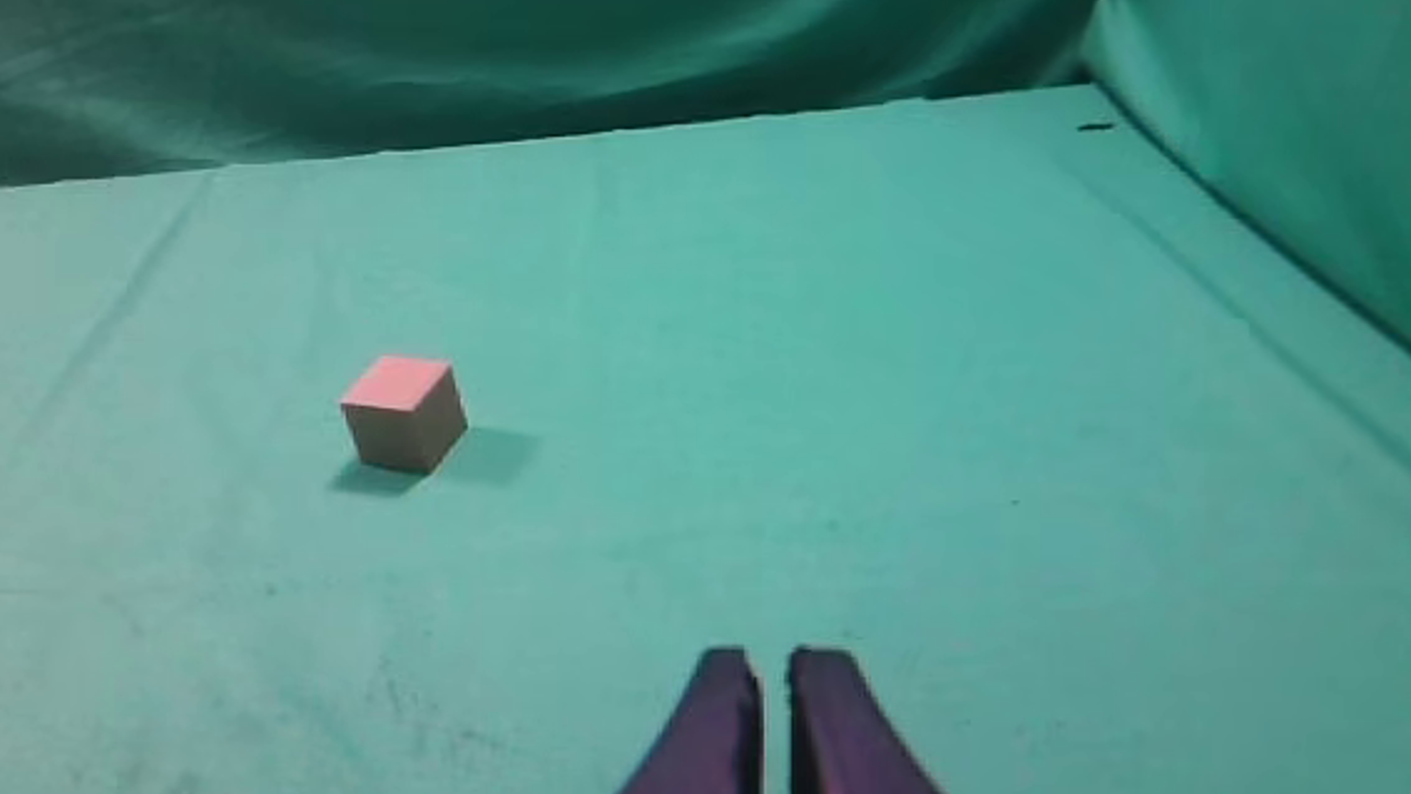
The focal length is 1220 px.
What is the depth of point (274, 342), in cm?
49.6
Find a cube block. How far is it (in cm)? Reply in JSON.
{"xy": [404, 406], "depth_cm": 41.2}
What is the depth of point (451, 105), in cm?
67.8
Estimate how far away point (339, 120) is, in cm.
67.7
